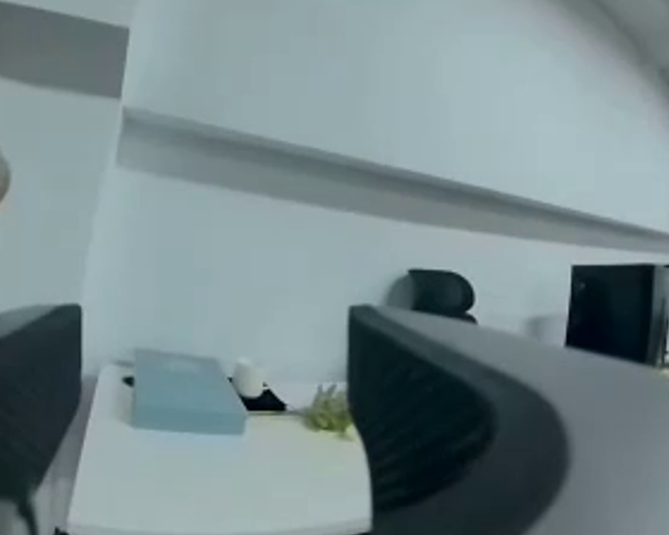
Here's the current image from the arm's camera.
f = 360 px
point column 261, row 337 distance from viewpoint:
47 in.
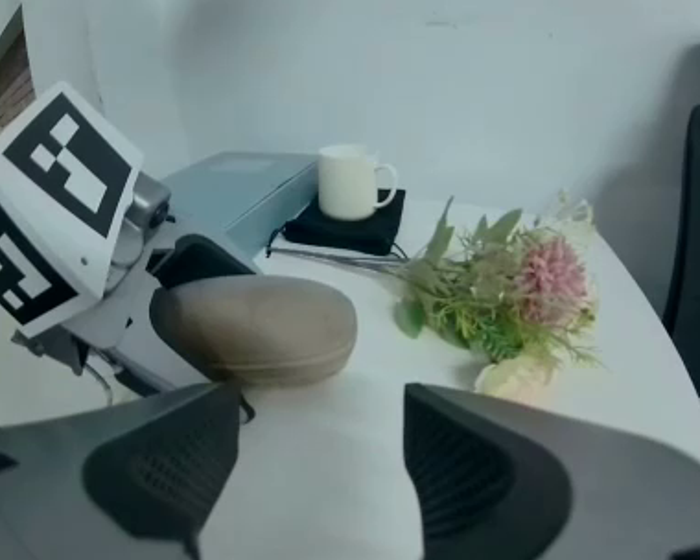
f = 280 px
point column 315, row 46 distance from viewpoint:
15 in.
